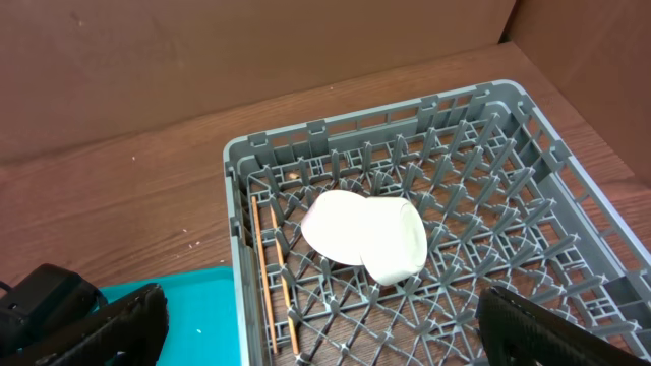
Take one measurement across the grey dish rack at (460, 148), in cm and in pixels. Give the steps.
Physical size: about 49.5 cm
Opposite edges: (229, 228), (622, 218)
Size in pixels = sqrt((622 - 229)^2 + (228 - 218)^2) = 393 px
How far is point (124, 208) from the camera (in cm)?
58.9
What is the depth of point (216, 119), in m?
0.681
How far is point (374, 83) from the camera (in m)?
0.694
